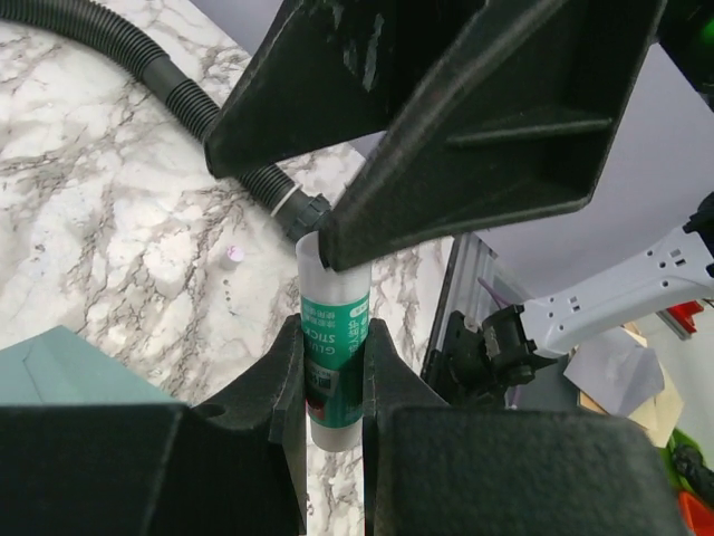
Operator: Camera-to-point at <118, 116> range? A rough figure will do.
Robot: about 19 inches
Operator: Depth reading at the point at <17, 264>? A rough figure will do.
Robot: about 14 inches
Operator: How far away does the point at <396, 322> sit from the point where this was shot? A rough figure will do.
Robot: about 24 inches
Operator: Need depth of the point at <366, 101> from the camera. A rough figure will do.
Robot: about 6 inches
